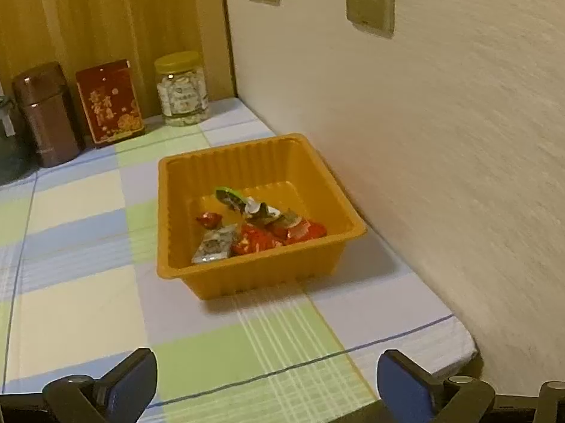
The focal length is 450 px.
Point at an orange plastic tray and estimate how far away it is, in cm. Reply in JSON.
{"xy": [280, 171], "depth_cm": 65.2}
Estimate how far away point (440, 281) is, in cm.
44.2
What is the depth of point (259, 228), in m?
0.544
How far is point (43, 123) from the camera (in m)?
0.771
